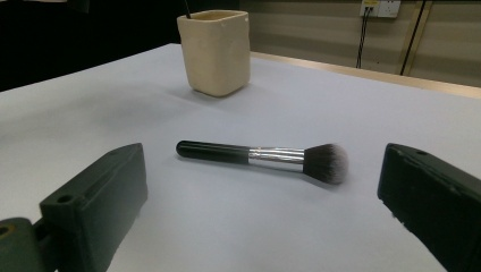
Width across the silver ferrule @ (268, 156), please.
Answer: 1.8 centimeters.
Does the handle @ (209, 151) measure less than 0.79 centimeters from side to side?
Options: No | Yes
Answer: No
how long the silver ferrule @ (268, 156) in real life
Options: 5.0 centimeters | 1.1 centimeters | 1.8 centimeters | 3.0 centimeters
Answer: 5.0 centimeters
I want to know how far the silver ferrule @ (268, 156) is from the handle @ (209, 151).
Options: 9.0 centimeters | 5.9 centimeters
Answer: 5.9 centimeters
